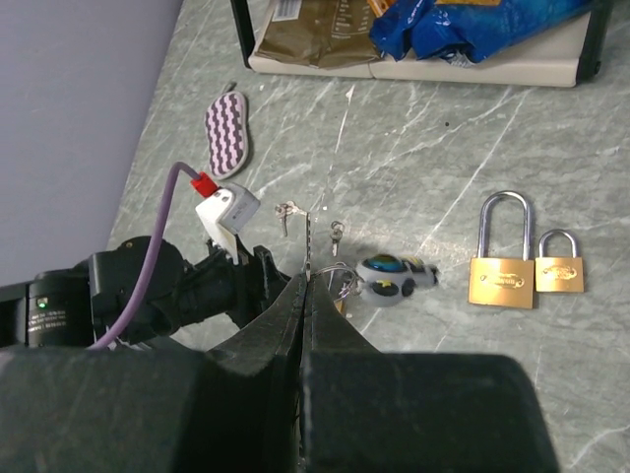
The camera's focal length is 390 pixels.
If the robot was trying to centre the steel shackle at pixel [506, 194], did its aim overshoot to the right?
no
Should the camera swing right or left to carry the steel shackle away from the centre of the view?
left
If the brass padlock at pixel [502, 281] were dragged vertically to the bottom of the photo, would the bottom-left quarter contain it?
no
